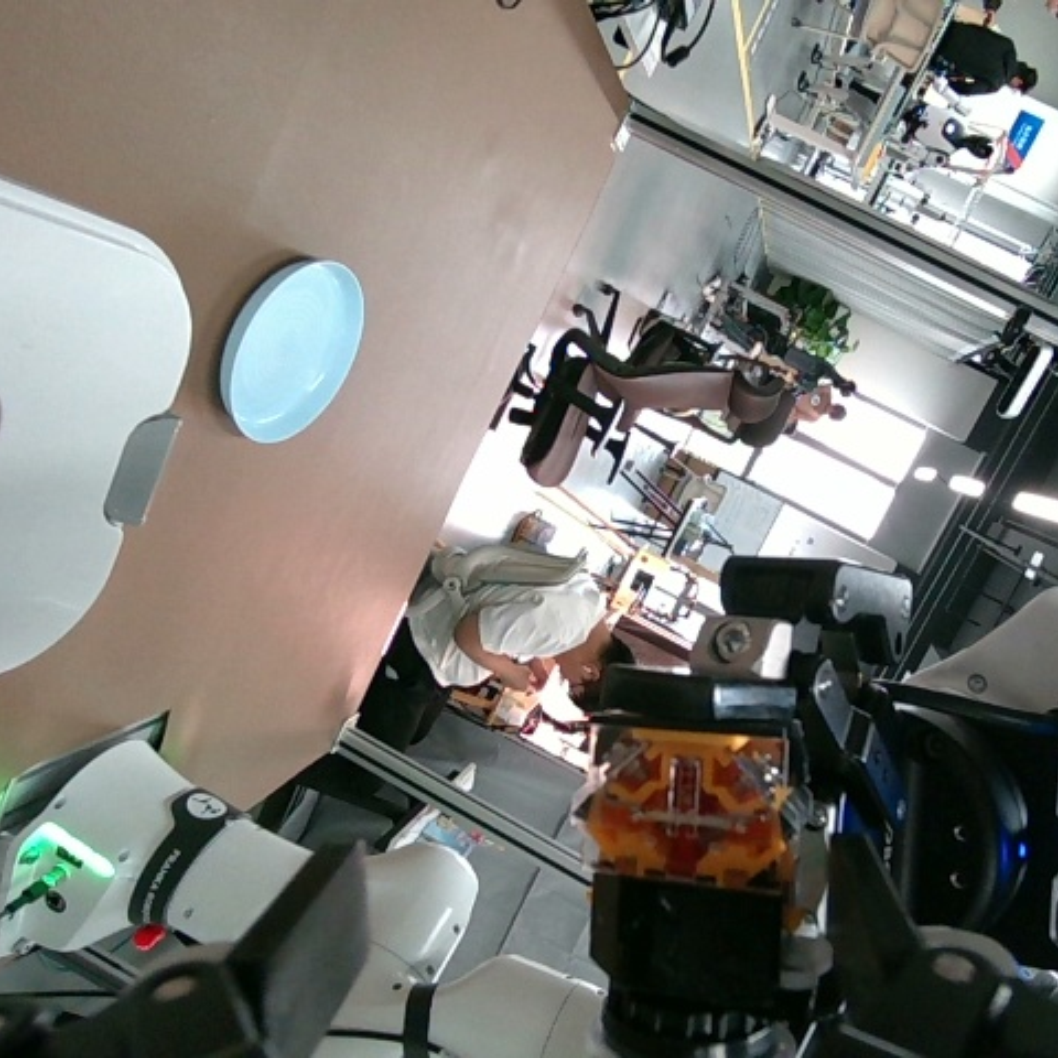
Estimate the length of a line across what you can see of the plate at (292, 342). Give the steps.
Physical size ≈ 18.0 cm
Opposite edges: (247, 436), (334, 262)
Size in pixels = √((334 - 247)² + (436 - 262)²) = 195 px
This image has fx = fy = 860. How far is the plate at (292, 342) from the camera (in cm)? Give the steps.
Distance = focal length · physical size / size in pixels = 860 · 18.0 / 195 = 79.4 cm
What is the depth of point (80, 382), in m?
0.395
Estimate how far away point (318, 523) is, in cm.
104.4
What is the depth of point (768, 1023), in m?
0.153
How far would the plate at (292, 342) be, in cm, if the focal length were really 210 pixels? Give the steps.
Distance = focal length · physical size / size in pixels = 210 · 18.0 / 195 = 19.4 cm
